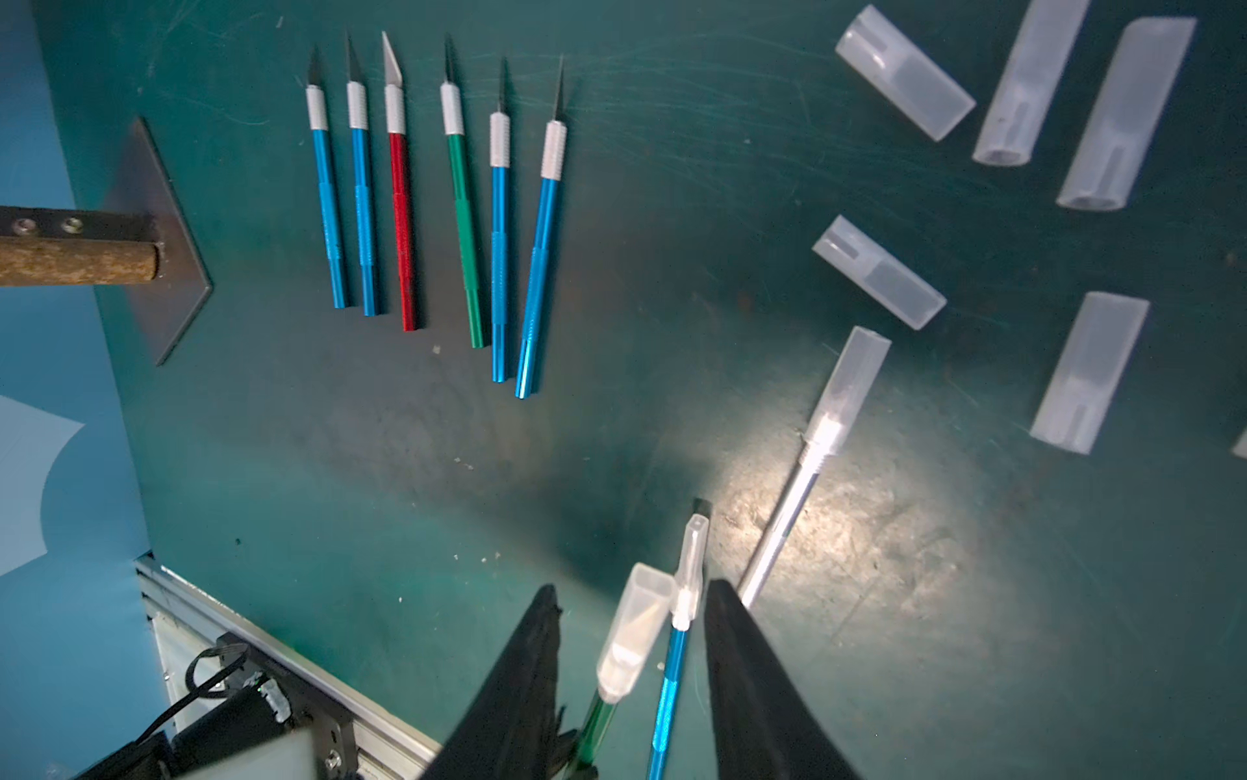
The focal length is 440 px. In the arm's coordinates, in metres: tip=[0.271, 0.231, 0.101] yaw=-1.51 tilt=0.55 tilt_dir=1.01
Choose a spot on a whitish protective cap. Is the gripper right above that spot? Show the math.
Whitish protective cap: pixel (699, 524)
Spot straight below the gripper: (729, 468)
Gap right in the picture ~ -0.010 m
Gap up in the picture ~ -0.022 m
Picture right, in the arm's axes = (cos(yaw), sin(yaw)) = (cos(-1.51), sin(-1.51)) = (0.061, -0.998)
Picture up, in the arm's axes = (-sin(yaw), cos(yaw)) = (0.998, 0.061)
Move = gap right * picture right + gap up * picture up = -0.010 * (0.061, -0.998) + (-0.022) * (0.998, 0.061) = (-0.023, 0.009) m
New position = tip + move = (0.271, 0.231) + (-0.023, 0.009) = (0.248, 0.240) m
Distance to move = sqrt((-0.023)**2 + 0.009**2) = 0.025 m
Lined up (within 0.02 m)? 0.025 >= 0.02, so no
